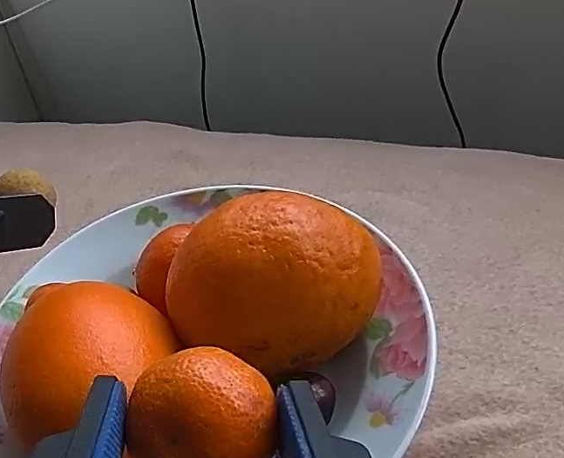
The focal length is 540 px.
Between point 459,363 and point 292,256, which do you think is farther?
point 459,363

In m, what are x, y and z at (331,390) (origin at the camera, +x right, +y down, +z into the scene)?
(0.018, 0.053, 0.173)

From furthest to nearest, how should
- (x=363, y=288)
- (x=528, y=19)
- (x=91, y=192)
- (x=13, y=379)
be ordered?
(x=528, y=19) > (x=91, y=192) > (x=363, y=288) > (x=13, y=379)

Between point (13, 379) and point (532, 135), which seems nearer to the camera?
point (13, 379)

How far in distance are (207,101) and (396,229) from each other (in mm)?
306

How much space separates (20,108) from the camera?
1.983 ft

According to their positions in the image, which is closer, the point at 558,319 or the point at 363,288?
the point at 363,288

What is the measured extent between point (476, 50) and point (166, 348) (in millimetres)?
358

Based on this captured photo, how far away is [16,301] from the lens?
0.703ft

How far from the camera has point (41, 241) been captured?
0.561 ft

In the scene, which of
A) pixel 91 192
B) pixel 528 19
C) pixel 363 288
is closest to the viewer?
pixel 363 288

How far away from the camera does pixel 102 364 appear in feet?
0.466

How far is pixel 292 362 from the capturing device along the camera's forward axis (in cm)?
17.0

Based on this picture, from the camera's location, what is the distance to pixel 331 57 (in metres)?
0.445

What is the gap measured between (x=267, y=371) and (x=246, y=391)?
6.1 cm

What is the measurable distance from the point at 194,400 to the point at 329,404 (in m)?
0.077

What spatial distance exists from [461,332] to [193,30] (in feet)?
1.238

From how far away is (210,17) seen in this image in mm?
458

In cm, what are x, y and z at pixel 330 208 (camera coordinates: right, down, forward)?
(1.6, -0.7, 17.5)

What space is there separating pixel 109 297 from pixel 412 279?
109 mm

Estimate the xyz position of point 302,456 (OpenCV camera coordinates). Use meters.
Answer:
(0.005, 0.041, 0.091)

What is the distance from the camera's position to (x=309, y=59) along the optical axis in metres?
0.453

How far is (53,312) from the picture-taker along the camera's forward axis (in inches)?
6.11
